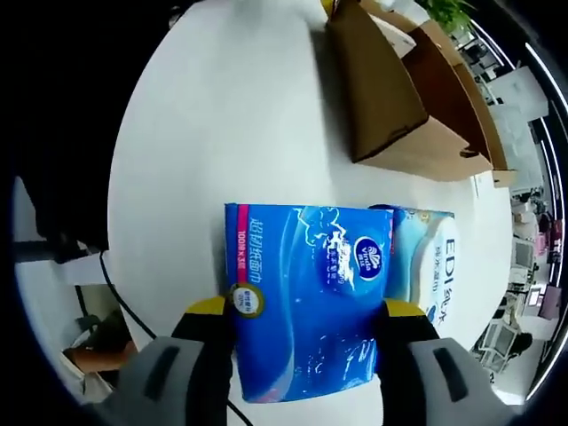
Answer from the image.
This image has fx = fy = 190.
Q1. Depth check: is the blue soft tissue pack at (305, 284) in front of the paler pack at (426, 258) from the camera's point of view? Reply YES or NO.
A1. YES.

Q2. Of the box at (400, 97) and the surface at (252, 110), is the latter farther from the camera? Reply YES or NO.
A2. YES.

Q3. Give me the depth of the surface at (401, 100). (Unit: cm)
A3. Maybe 9.5 cm.

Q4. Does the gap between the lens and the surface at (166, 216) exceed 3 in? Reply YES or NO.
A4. YES.

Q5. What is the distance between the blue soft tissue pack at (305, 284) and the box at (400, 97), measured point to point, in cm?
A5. Approximately 13.3 cm.

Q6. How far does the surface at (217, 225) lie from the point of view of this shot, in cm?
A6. 13.2 cm from the camera.

